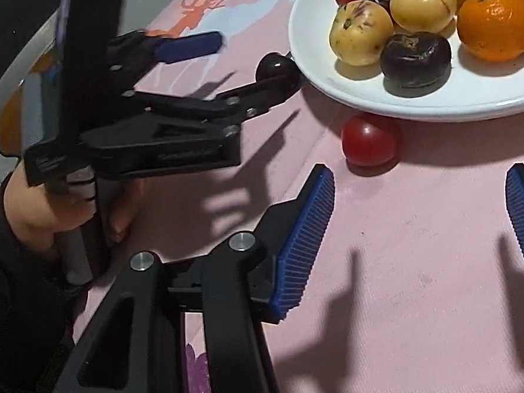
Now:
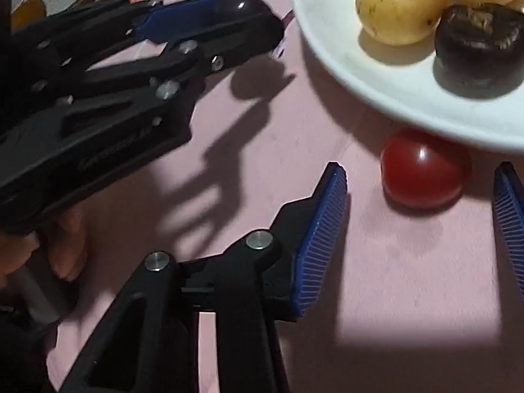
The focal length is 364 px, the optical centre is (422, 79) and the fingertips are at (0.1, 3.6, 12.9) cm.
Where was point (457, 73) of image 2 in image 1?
[393, 79]
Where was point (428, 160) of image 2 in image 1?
[368, 131]
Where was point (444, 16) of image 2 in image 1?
[386, 43]
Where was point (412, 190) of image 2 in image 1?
[362, 154]
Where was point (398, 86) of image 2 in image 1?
[357, 90]
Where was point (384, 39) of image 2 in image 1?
[348, 62]
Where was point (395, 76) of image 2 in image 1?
[357, 85]
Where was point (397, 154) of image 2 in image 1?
[351, 130]
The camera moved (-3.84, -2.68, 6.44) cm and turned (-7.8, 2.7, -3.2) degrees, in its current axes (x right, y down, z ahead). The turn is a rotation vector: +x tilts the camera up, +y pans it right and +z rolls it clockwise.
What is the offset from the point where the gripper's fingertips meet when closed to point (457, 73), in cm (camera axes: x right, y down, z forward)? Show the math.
Same point in image 1: (393, 79)
Lens distortion: small
Without the rotation = (393, 79) rotated by (7.8, -2.7, 3.2) degrees = (377, 27)
Shift in x = 377 - 457 = -80 px
Pixels from centre = 377 - 422 = -45 px
Depth = (focal length * move right - pixels from centre * move ahead) / shift = (364 * (-3.84) - (-45) * 6.44) / (-80) = (-1397.76 - (-289.8)) / (-80) = -1107.96 / (-80) = 13.8 cm
Right of the camera = (x - centre x) * depth / focal length = (457 - 422) * 13.8 / 364 = 1.3 cm
Down from the camera = (y - centre y) * depth / focal length = (73 - 79) * 13.8 / 364 = -0.2 cm
Offset = (right, down, depth) - fingertips = (1.3, -0.2, 13.8) - (0.1, 3.6, 12.9) = (1.2, -3.8, 0.9) cm
Would the fingertips close on that exact spot? no
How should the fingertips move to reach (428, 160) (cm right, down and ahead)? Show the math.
Same point in image 1: (368, 131)
Lens distortion: small
Without the rotation = (368, 131) rotated by (7.8, -2.7, 3.2) degrees = (349, 78)
Shift in y = 78 - 160 = -82 px
Pixels from centre = 78 - 79 = -1 px
Depth = (focal length * move down - pixels from centre * move ahead) / shift = (364 * (-2.68) - (-1) * 6.44) / (-82) = (-975.52 - (-6.44)) / (-82) = -969.08 / (-82) = 11.8 cm
Right of the camera = (x - centre x) * depth / focal length = (428 - 422) * 11.8 / 364 = 0.2 cm
Down from the camera = (y - centre y) * depth / focal length = (160 - 79) * 11.8 / 364 = 2.6 cm
Offset = (right, down, depth) - fingertips = (0.2, 2.6, 11.8) - (0.1, 3.6, 12.9) = (0.1, -1.0, -1.1) cm
Would the fingertips close on that exact spot? maybe
